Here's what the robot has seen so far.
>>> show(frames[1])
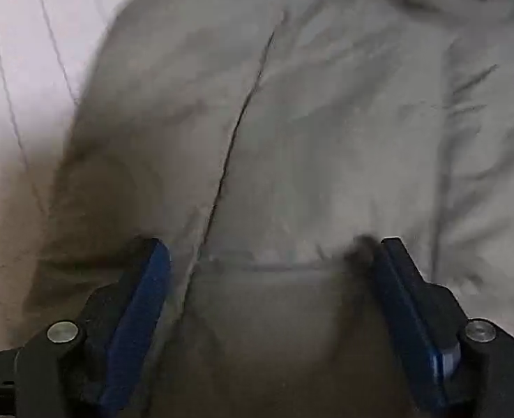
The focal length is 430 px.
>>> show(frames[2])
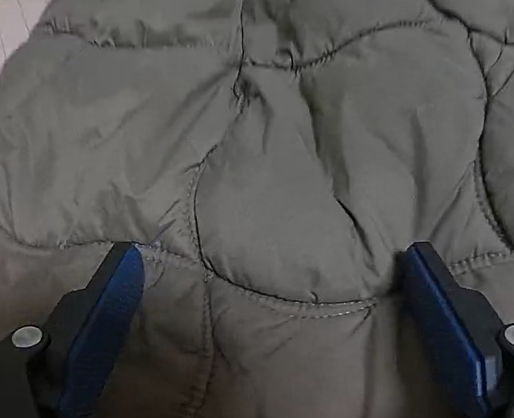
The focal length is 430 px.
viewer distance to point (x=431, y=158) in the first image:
13cm
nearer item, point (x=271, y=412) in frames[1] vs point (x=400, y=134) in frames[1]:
Point (x=271, y=412) in frames[1]
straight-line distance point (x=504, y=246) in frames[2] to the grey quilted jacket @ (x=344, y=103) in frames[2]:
7cm
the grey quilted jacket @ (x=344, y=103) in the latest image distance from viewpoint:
13cm
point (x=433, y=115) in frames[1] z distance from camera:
14cm
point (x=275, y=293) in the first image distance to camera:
11cm
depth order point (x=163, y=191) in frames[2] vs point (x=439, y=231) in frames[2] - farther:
Point (x=163, y=191) in frames[2]
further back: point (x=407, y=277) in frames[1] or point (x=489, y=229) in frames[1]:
Point (x=489, y=229) in frames[1]
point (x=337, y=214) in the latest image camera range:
12cm
